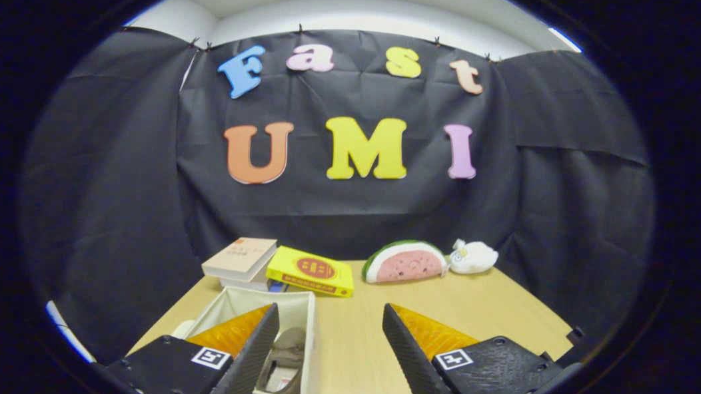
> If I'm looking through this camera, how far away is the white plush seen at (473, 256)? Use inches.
The depth is 26.0 inches.
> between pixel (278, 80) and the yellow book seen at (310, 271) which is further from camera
Pixel (278, 80) is further.
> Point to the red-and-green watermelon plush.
(403, 263)
